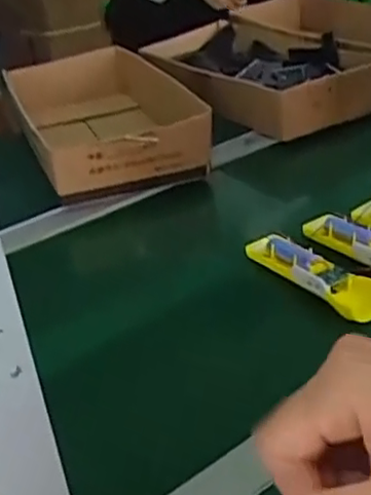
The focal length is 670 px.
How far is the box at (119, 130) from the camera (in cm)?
96.9
